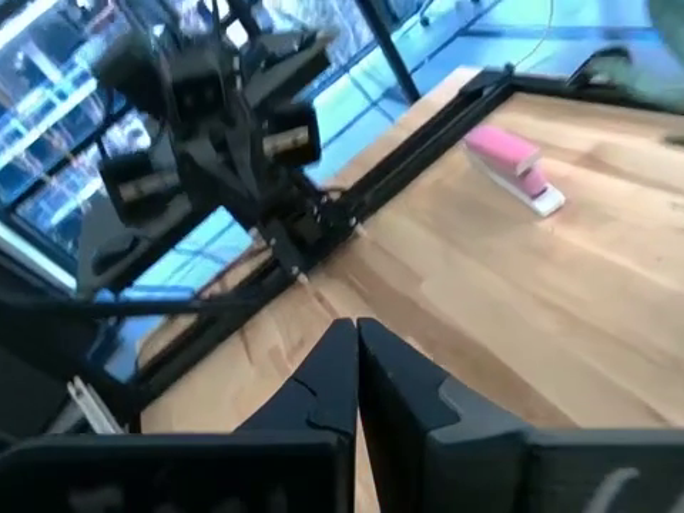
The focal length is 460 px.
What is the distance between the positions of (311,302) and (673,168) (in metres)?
0.415

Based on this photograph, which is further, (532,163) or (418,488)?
(532,163)

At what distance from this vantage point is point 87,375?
594 mm

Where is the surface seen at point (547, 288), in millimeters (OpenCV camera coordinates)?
(190, 30, 441)

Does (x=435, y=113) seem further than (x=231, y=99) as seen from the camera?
Yes

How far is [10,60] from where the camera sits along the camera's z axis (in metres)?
2.842

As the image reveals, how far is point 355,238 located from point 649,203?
342 mm

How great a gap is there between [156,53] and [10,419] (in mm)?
2768

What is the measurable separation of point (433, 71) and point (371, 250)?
2730 millimetres

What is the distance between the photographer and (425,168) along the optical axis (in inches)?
26.77

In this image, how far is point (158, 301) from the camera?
595 millimetres

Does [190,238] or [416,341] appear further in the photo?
[190,238]

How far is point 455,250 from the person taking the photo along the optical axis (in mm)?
538

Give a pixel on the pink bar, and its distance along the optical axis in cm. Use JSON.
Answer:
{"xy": [515, 168], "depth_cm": 47.7}

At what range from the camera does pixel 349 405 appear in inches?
2.58

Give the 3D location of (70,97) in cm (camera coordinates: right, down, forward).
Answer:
(-186.3, -109.0, 305.7)

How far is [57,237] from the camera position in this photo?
3.303 m

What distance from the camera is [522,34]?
2.738m
